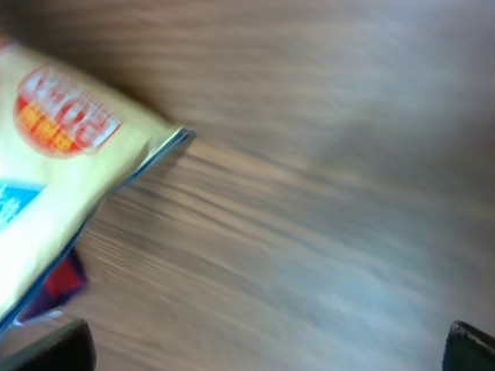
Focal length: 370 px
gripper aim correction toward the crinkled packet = Left 11.0 centimeters and up 2.9 centimeters.
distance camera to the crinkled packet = 16.9 centimeters.
